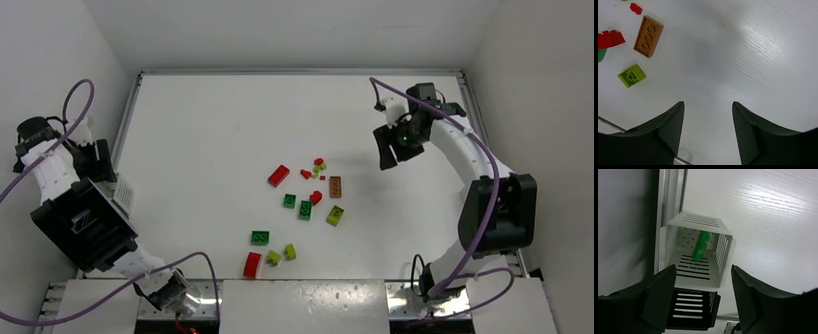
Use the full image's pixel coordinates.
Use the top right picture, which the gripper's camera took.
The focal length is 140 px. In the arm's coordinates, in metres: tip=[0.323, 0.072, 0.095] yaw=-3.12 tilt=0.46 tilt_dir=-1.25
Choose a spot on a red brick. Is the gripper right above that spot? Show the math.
Red brick: at (610, 38)
Spot straight below the gripper: (717, 71)
Gap right in the image ≈ -0.177 m
Gap up in the image ≈ 0.059 m
Image right, in the arm's axes = (cos(yaw), sin(yaw)) = (cos(-3.12), sin(-3.12)) = (-1.000, -0.022)
Image up, in the arm's axes = (-sin(yaw), cos(yaw)) = (0.022, -1.000)
Move = gap right · image right + gap up · image up = -0.177 · (-1.000, -0.022) + 0.059 · (0.022, -1.000) = (0.178, -0.055) m
Target = tip + move = (0.323, 0.072) + (0.178, -0.055) = (0.501, 0.017) m
Length of the move = √(0.178² + (-0.055)²) = 0.186 m
Lined up (within 0.02 m)? 0.186 ≥ 0.02, so no
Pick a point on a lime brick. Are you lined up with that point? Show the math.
Lime brick: at (631, 76)
Spot straight below the gripper: (717, 71)
Gap right in the image ≈ -0.168 m
Gap up in the image ≈ -0.012 m
Image right, in the arm's axes = (cos(yaw), sin(yaw)) = (cos(-3.12), sin(-3.12)) = (-1.000, -0.022)
Image up, in the arm's axes = (-sin(yaw), cos(yaw)) = (0.022, -1.000)
Move = gap right · image right + gap up · image up = -0.168 · (-1.000, -0.022) + (-0.012) · (0.022, -1.000) = (0.168, 0.016) m
Target = tip + move = (0.323, 0.072) + (0.168, 0.016) = (0.491, 0.088) m
Length of the move = √(0.168² + 0.016²) = 0.169 m
Lined up (within 0.02 m)? 0.169 ≥ 0.02, so no
